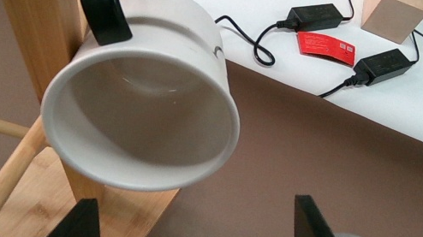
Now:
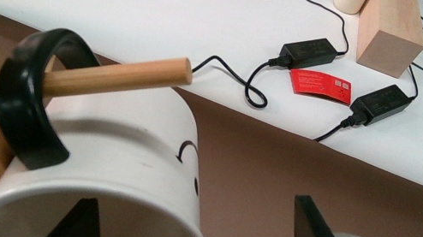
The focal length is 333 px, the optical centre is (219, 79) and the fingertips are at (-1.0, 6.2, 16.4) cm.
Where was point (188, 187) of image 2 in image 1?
[223, 73]
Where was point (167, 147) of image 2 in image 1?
[205, 43]
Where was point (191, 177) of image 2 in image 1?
[224, 70]
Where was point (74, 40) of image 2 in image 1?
out of view
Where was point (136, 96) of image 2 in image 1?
[177, 6]
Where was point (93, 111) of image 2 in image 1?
[144, 12]
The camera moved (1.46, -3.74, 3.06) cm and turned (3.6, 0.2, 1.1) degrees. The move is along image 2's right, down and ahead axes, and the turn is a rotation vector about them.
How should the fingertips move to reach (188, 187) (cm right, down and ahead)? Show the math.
Match in image 1: (223, 73)
Lens distortion: small
Without the rotation = (223, 73) rotated by (-3.6, -0.2, -1.1) degrees = (222, 94)
Parallax in y = 94 - 187 = -93 px
Pixels from centre = 94 - 79 = 15 px
Depth = (focal length * move down - pixels from centre * move ahead) / parallax = (333 * (-3.74) - 15 * 3.06) / (-93) = (-1245.42 - 45.9) / (-93) = -1291.32 / (-93) = 13.9 cm
Right of the camera = (x - centre x) * depth / focal length = (188 - 219) * 13.9 / 333 = -1.3 cm
Down from the camera = (y - centre y) * depth / focal length = (187 - 79) * 13.9 / 333 = 4.5 cm
From the fingertips = (right, down, depth) - fingertips = (-1.3, 4.5, 13.9) - (-1.0, 6.2, 16.4) = (-0.3, -1.7, -2.5) cm
Would closing now pinch that exact spot? no
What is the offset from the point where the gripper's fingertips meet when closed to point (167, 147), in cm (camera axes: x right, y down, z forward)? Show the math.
Match in image 1: (205, 43)
Lens distortion: small
Without the rotation = (205, 43) rotated by (-3.6, -0.2, -1.1) degrees = (203, 64)
Parallax in y = 64 - 147 = -83 px
Pixels from centre = 64 - 79 = -15 px
Depth = (focal length * move down - pixels from centre * move ahead) / parallax = (333 * (-3.74) - (-15) * 3.06) / (-83) = (-1245.42 - (-45.9)) / (-83) = -1199.52 / (-83) = 14.5 cm
Right of the camera = (x - centre x) * depth / focal length = (167 - 219) * 14.5 / 333 = -2.3 cm
Down from the camera = (y - centre y) * depth / focal length = (147 - 79) * 14.5 / 333 = 3.0 cm
From the fingertips = (right, down, depth) - fingertips = (-2.3, 3.0, 14.5) - (-1.0, 6.2, 16.4) = (-1.3, -3.2, -1.9) cm
Would closing now pinch that exact spot? no
